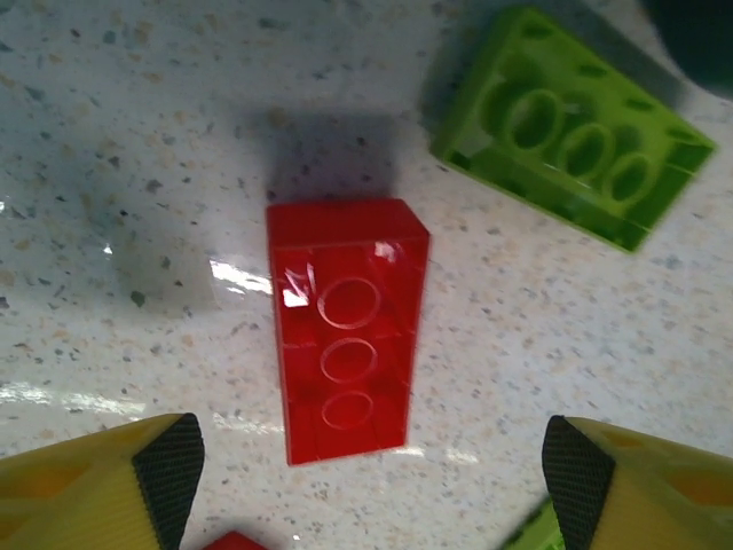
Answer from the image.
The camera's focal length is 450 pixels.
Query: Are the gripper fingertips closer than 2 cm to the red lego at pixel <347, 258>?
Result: No.
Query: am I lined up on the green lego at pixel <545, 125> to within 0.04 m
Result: No.
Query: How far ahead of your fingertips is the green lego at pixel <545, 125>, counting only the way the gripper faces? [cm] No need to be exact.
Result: Approx. 3 cm.
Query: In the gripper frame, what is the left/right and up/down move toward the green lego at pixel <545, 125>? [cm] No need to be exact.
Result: 4 cm to the right, then 6 cm up.
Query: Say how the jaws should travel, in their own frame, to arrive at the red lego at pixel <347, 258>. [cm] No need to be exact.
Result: 1 cm to the left, then 4 cm up, then 1 cm forward.
